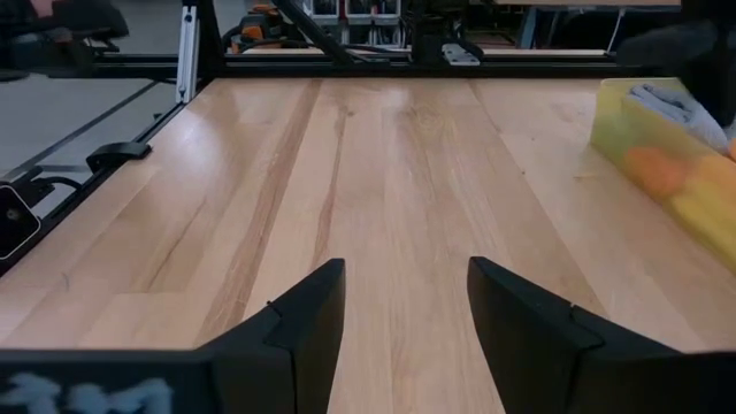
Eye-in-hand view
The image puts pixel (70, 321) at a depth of 9.2in.
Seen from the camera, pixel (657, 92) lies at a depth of 13.9in.
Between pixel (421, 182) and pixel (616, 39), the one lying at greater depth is pixel (616, 39).
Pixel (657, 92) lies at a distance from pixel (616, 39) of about 83.5in.
